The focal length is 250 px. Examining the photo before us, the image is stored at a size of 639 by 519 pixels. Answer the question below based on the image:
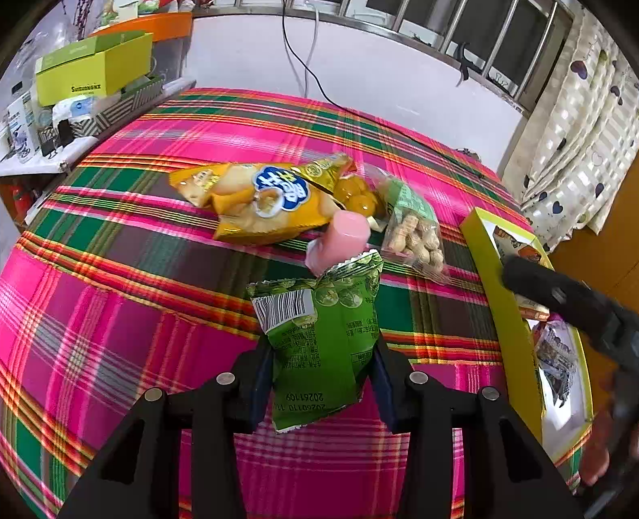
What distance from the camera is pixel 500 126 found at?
533 mm

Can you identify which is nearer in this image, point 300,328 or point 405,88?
point 300,328

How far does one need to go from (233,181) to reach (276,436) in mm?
150

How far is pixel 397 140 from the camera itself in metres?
0.395

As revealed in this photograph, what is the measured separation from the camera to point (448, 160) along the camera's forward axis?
0.416m

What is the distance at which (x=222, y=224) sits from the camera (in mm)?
132

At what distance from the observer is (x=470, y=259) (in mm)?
234

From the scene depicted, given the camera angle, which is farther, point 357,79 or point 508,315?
point 357,79

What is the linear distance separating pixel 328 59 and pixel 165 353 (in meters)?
0.693

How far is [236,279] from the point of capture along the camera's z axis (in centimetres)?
15.8

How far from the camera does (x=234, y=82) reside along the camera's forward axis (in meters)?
0.540

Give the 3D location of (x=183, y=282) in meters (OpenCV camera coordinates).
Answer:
(-0.090, 0.015, 0.147)

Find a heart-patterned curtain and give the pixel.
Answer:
(579, 159)

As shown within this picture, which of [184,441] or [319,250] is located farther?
[319,250]

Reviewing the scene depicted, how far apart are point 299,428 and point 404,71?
0.737 metres

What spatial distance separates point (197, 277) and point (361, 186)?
162mm

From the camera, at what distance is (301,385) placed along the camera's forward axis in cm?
8.9

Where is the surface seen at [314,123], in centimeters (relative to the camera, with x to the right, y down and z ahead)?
(-0.7, -21.4, 35.2)

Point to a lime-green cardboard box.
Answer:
(92, 68)

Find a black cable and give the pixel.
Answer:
[297, 57]
